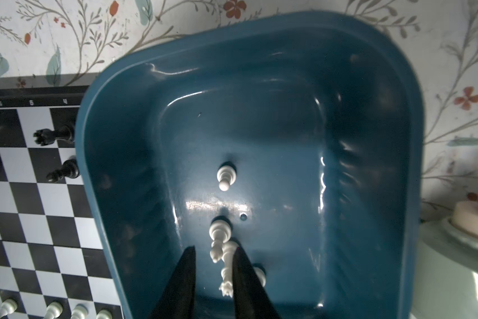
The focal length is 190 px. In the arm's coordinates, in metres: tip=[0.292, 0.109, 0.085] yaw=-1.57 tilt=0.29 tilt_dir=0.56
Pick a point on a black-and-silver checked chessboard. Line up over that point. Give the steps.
Black-and-silver checked chessboard: at (28, 248)
Where the gripper would land: (226, 193)
Gap right in the image ≈ -0.205 m
Gap up in the image ≈ -0.068 m
Image right, in the arm's axes = (cos(yaw), sin(yaw)) = (cos(-1.57), sin(-1.57)) = (0.001, -1.000)
Image up, in the arm's axes = (-sin(yaw), cos(yaw)) = (1.000, 0.001)
Move = gap right * image right + gap up * image up = -0.205 * (0.001, -1.000) + (-0.068) * (1.000, 0.001) = (-0.068, 0.205) m
New position = tip + move = (0.292, 0.109) + (-0.068, 0.205) = (0.224, 0.314) m
Length of the move = sqrt((-0.068)^2 + 0.205^2) = 0.216 m
Lined up before moving (within 0.02 m)? 0.216 >= 0.02, so no
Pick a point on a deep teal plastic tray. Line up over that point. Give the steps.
Deep teal plastic tray: at (290, 96)
Where the gripper would land: (226, 193)
Gap right in the image ≈ 0.046 m
Gap up in the image ≈ 0.076 m
Image right, in the arm's axes = (cos(yaw), sin(yaw)) = (cos(-1.57), sin(-1.57)) = (0.001, -1.000)
Image up, in the arm's axes = (-sin(yaw), cos(yaw)) = (1.000, 0.001)
Move = gap right * image right + gap up * image up = 0.046 * (0.001, -1.000) + 0.076 * (1.000, 0.001) = (0.076, -0.046) m
New position = tip + move = (0.292, 0.109) + (0.076, -0.046) = (0.368, 0.063) m
Length of the move = sqrt(0.076^2 + (-0.046)^2) = 0.089 m
Lined up before moving (within 0.02 m)? 0.089 >= 0.02, so no
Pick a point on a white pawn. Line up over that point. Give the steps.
White pawn: at (54, 308)
Where the gripper would land: (226, 193)
Gap right in the image ≈ -0.184 m
Gap up in the image ≈ -0.134 m
Image right, in the arm's axes = (cos(yaw), sin(yaw)) = (cos(-1.57), sin(-1.57)) = (0.001, -1.000)
Image up, in the arm's axes = (-sin(yaw), cos(yaw)) = (1.000, 0.001)
Move = gap right * image right + gap up * image up = -0.184 * (0.001, -1.000) + (-0.134) * (1.000, 0.001) = (-0.134, 0.184) m
New position = tip + move = (0.292, 0.109) + (-0.134, 0.184) = (0.158, 0.293) m
Length of the move = sqrt((-0.134)^2 + 0.184^2) = 0.228 m
Lined up before moving (within 0.02 m)? 0.228 >= 0.02, so no
